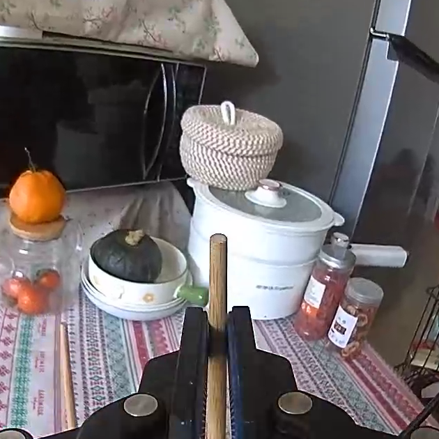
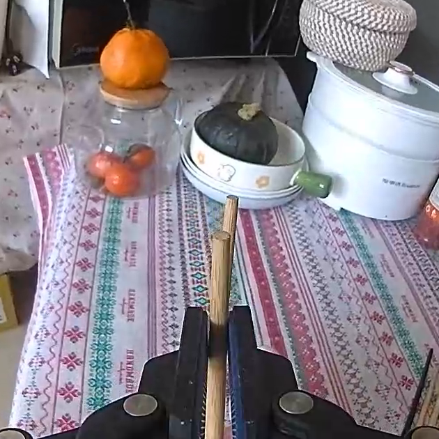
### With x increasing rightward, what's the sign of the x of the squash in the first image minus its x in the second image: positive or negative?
negative

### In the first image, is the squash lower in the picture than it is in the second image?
yes

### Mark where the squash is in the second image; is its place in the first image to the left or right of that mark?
left

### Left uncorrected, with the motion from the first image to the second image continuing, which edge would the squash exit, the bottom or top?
top

